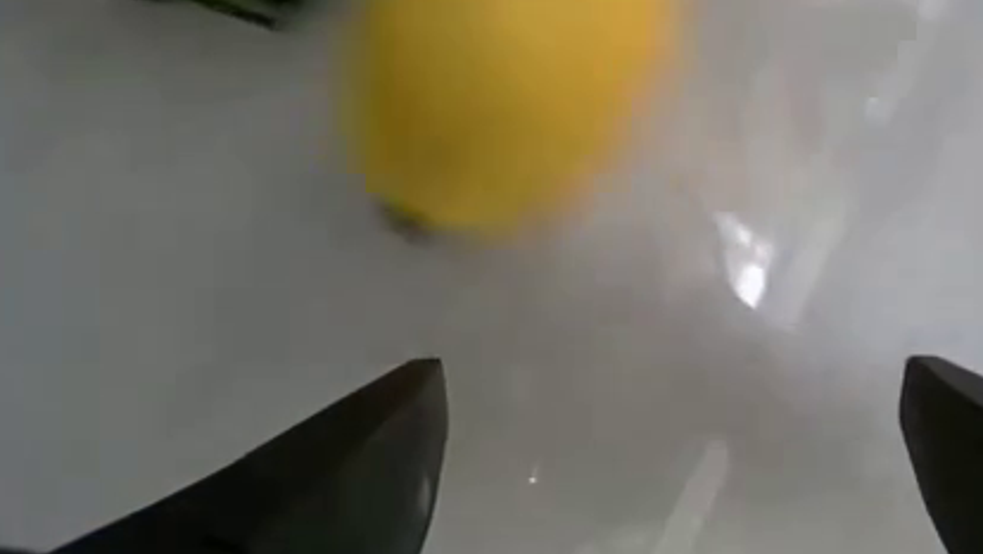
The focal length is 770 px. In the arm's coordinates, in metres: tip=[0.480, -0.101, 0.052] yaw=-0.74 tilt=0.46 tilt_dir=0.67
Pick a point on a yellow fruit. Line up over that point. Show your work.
Yellow fruit: at (511, 32)
Where the gripper would land: (635, 375)
Error right in the picture: about -0.025 m
Error up in the picture: about 0.052 m
Picture right, in the arm's axes = (cos(yaw), sin(yaw)) = (cos(-0.74), sin(-0.74)) = (0.738, -0.674)
Picture up, in the arm's axes = (-sin(yaw), cos(yaw)) = (0.674, 0.738)
Move = error right * picture right + error up * picture up = -0.025 * (0.738, -0.674) + 0.052 * (0.674, 0.738) = (0.017, 0.055) m
Target = tip + move = (0.480, -0.101) + (0.017, 0.055) = (0.497, -0.046) m
Distance to move = sqrt(0.017^2 + 0.055^2) = 0.058 m
Lined up to begin with (within 0.02 m)? 0.058 >= 0.02, so no
